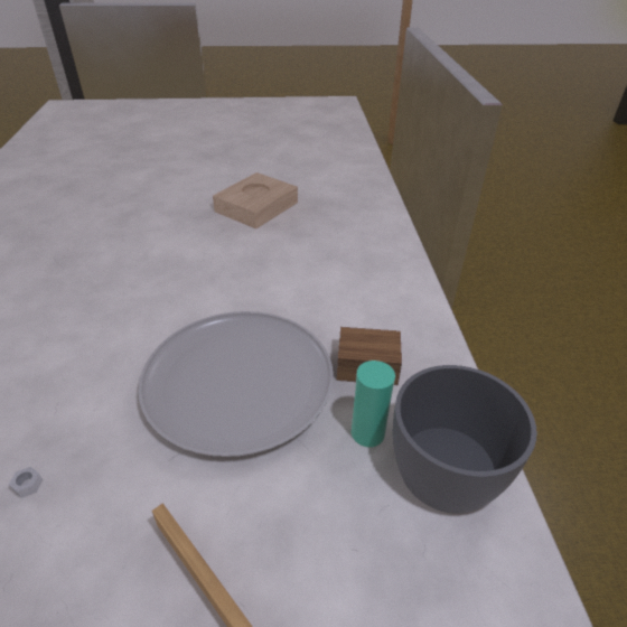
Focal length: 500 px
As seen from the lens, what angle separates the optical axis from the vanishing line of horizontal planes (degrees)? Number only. 40
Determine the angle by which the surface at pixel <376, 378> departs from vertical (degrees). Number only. 90
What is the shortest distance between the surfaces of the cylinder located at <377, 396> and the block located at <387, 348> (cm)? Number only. 4
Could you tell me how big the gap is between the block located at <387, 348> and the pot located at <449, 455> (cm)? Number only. 5
